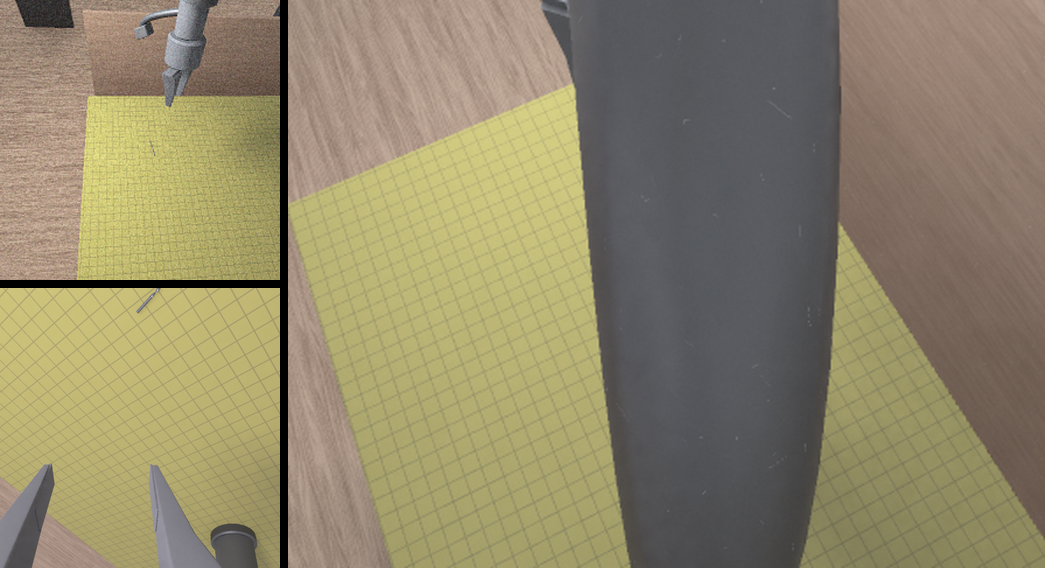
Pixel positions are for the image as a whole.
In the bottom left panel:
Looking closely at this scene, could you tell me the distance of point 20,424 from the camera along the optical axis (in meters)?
0.519

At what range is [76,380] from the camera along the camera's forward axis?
17.68 inches

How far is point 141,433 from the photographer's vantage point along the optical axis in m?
0.495

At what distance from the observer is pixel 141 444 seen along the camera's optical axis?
511 mm

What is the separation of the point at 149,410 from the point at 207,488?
198mm

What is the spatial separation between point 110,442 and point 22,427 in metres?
0.161

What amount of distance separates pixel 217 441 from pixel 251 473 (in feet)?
0.302

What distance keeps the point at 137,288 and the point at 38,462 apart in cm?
37.2

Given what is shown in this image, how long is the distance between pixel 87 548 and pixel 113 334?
2409 millimetres

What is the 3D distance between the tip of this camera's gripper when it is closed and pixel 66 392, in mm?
333

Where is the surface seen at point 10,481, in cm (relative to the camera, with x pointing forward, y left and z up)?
(62.2, 27.6, -11.5)

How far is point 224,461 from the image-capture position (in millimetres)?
510

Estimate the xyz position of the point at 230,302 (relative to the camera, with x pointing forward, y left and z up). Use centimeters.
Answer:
(35.8, -10.7, 14.8)

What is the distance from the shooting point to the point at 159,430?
487 mm

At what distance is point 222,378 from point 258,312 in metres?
0.093

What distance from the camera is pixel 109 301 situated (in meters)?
0.373

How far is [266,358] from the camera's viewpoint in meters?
0.394

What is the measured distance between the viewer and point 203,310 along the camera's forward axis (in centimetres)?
36.7

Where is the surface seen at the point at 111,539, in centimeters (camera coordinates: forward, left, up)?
(70.2, 6.7, -26.3)
